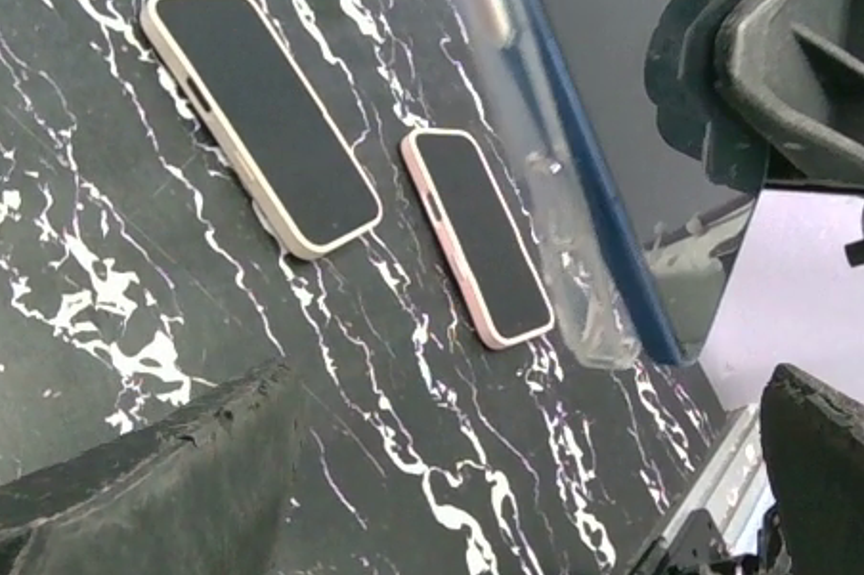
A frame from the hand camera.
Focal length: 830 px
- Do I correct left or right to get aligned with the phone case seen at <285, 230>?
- Left
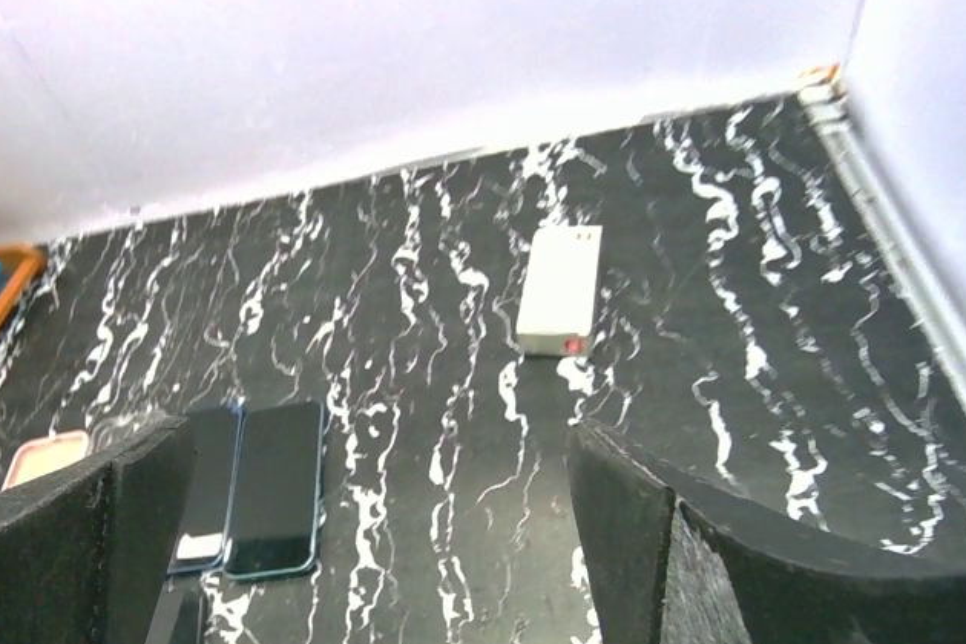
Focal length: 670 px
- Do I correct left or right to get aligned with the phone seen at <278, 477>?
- Left
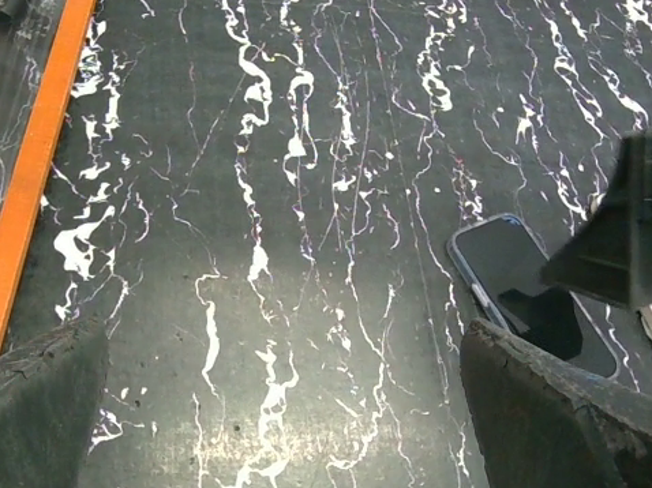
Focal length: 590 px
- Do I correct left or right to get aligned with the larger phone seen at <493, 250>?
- Right
